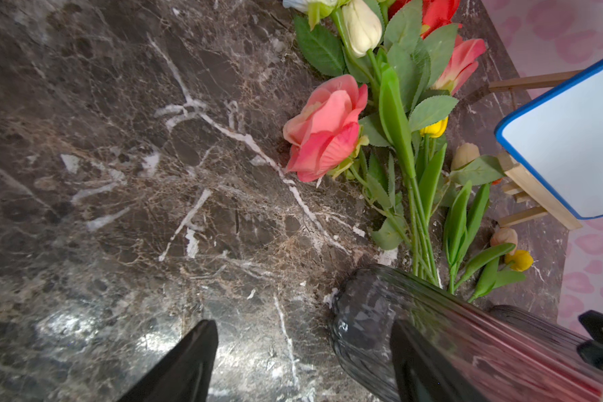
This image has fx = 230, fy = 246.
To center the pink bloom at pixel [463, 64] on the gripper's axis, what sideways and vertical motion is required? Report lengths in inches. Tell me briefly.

Shift 7.0 in to the right and 4.0 in up.

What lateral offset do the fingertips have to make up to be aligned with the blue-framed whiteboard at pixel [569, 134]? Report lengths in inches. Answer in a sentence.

Seen from the wrist camera, the blue-framed whiteboard at pixel [569, 134] is offset from the fingertips by 10.0 in to the right.

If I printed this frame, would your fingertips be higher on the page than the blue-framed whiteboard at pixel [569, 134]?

No.

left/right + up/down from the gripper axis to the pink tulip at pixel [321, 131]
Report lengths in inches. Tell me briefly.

Move 0.5 in to the right and 2.2 in up.

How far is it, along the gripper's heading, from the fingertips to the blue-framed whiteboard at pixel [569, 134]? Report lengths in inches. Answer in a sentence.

Depth-wise, along the approach, the blue-framed whiteboard at pixel [569, 134] lies in front of the fingers by 6.2 in.

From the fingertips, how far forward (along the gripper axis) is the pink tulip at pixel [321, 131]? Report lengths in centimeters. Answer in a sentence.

The approach depth from the fingertips to the pink tulip at pixel [321, 131] is about 10.8 cm.

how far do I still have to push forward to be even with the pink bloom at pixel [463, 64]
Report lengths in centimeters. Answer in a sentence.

The forward distance from the fingertips along the gripper's pointing direction to the pink bloom at pixel [463, 64] is 22.8 cm.

